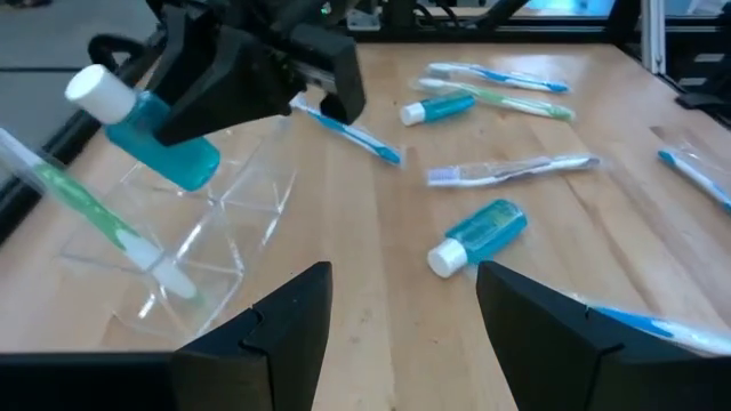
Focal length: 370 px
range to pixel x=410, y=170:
36 centimeters.
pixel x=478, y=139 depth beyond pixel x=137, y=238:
17 centimeters.
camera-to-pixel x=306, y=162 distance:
37 centimeters.
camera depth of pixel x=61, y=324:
24 centimeters.
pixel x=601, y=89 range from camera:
49 centimeters.
